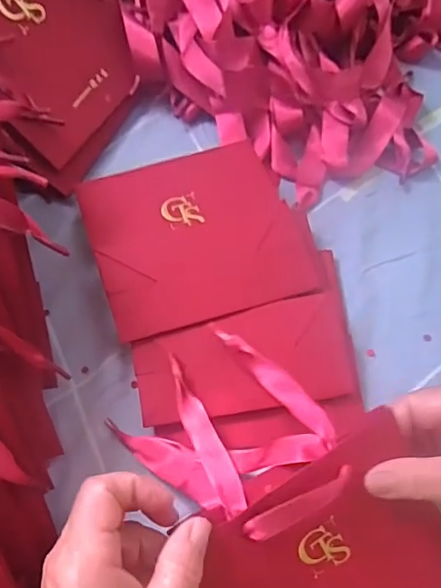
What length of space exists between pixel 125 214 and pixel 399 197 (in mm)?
213

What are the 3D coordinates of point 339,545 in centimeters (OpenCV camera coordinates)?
(6.6, 13.8, 26.4)

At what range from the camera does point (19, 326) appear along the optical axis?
29.7 cm

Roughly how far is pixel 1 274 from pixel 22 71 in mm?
189

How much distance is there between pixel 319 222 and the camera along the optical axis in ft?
1.355

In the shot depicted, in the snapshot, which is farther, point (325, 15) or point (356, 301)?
point (325, 15)

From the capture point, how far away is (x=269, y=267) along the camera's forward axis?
0.361 meters

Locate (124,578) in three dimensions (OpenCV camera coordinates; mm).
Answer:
(-42, 125, 202)

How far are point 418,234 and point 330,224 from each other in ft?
0.225

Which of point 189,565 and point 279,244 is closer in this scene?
point 189,565

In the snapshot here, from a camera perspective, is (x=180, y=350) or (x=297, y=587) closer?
(x=297, y=587)

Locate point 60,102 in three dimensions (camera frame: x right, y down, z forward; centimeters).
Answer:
(-12.1, -13.6, 42.2)

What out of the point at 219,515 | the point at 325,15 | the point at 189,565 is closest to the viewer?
the point at 189,565

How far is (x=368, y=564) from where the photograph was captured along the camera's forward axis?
27.4cm

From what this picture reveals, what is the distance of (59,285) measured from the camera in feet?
1.223

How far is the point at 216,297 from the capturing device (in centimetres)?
34.6

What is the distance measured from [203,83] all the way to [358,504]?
0.348 meters

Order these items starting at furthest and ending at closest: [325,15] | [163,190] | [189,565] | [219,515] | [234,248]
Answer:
[325,15] > [163,190] > [234,248] > [219,515] > [189,565]

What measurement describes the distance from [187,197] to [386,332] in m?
0.173

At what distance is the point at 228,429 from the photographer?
1.062 ft

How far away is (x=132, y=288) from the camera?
0.348m

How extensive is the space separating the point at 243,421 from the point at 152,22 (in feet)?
1.068

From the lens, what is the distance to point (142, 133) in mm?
457
